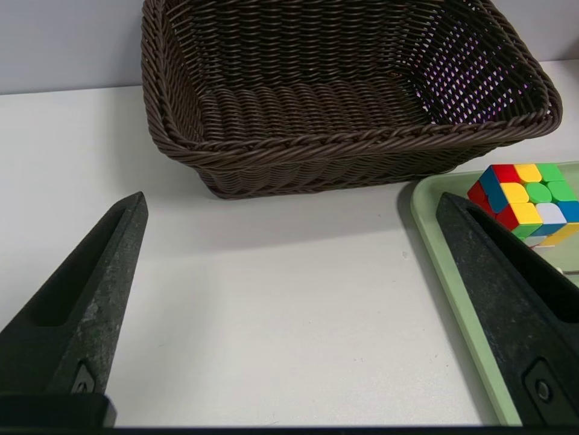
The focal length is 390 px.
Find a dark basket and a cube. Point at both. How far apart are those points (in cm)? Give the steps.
Dark basket: at (345, 96), depth ≈ 40.4 cm
Cube: at (529, 203), depth ≈ 28.2 cm
Gap across the image ≈ 15.7 cm
Depth gap = 40.4 - 28.2 = 12.2 cm
Distance = √(gap across the image² + depth gap²) = √(15.7² + 12.2²) = 19.9 cm
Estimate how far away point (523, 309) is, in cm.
8.1
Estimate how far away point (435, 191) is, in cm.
34.6
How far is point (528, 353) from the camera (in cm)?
8.0
